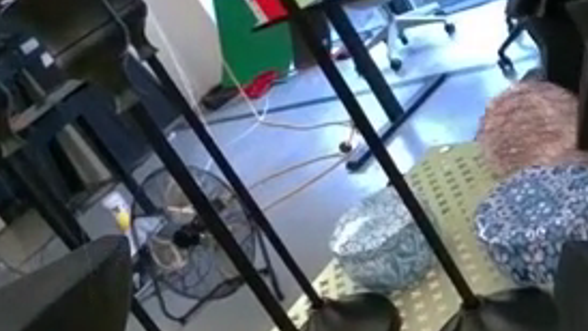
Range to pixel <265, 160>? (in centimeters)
401.3 cm.
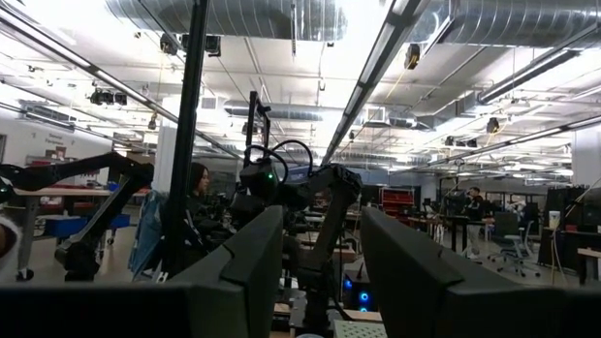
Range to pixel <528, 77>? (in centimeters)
338.3 cm.
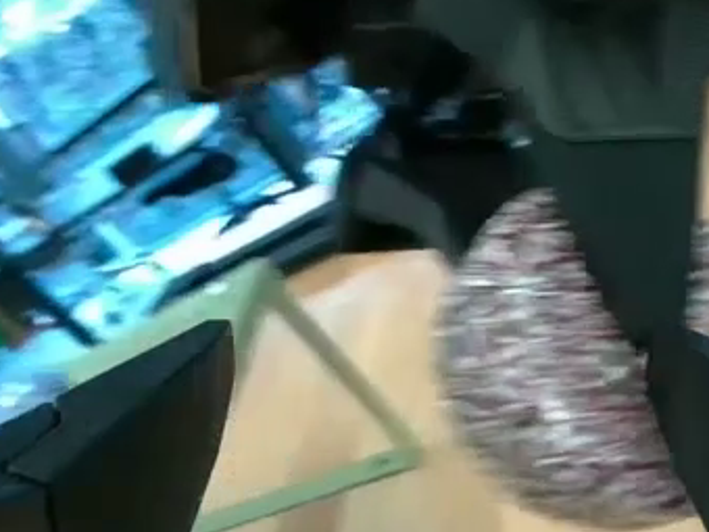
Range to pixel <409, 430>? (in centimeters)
37.0 cm.
